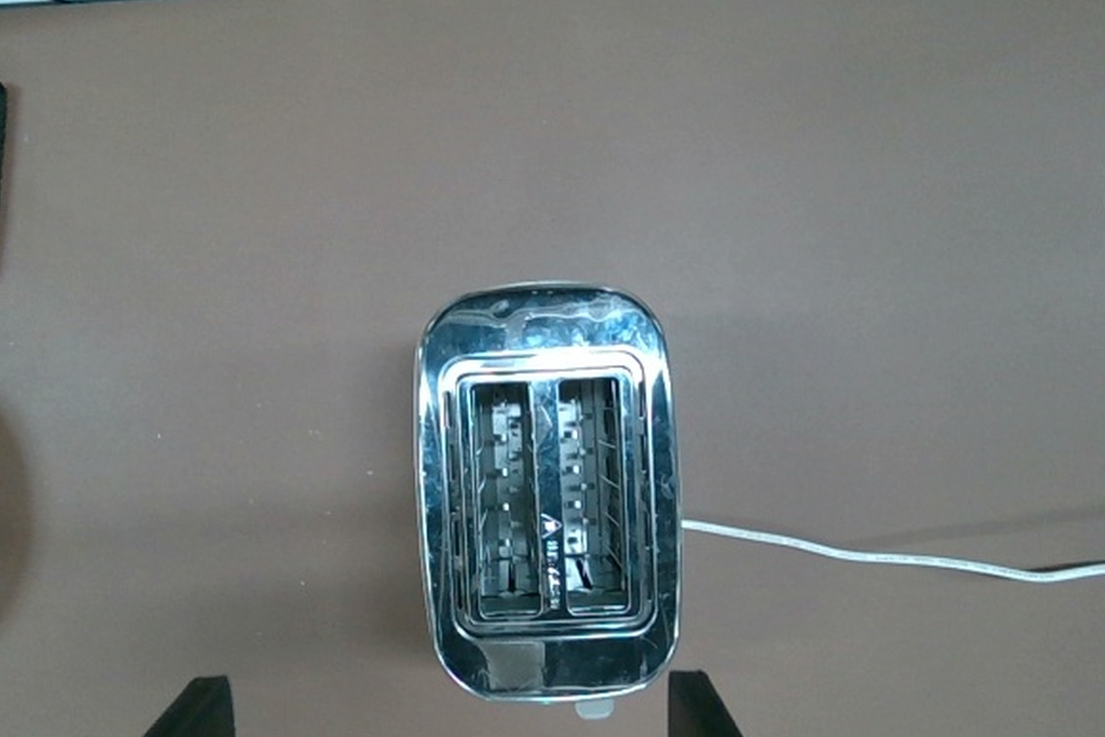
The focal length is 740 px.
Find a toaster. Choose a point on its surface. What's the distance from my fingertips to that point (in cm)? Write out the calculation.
Where the fingertips would meet: pixel (451, 686), depth ≈ 16.4 cm
Toaster: pixel (545, 494), depth ≈ 44.3 cm
Forward = object depth - fingertip depth = 44.3 - 16.4 = 27.9 cm
Right of the fingertips ≈ 3.8 cm
Down from the fingertips ≈ -1.4 cm
Straight-line distance = √(forward² + right² + down²) = √(27.9² + 3.8² + (-1.4)²) = 28.2 cm
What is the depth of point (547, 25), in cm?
61.5
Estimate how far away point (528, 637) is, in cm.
44.0
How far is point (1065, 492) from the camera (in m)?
0.608
